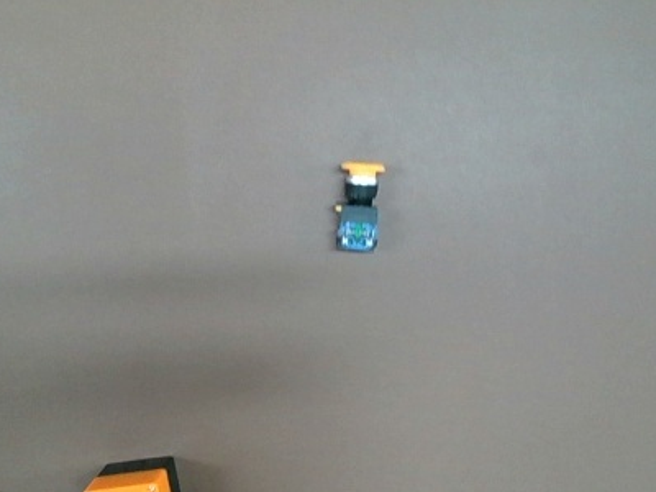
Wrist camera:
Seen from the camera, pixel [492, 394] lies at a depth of 23.8 inches.
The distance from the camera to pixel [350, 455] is 24.1 inches.
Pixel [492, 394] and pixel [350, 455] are 5.9 inches apart.
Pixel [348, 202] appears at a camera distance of 22.6 inches.
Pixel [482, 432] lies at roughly 23.9 inches from the camera.
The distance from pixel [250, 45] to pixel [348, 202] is 6.6 inches.
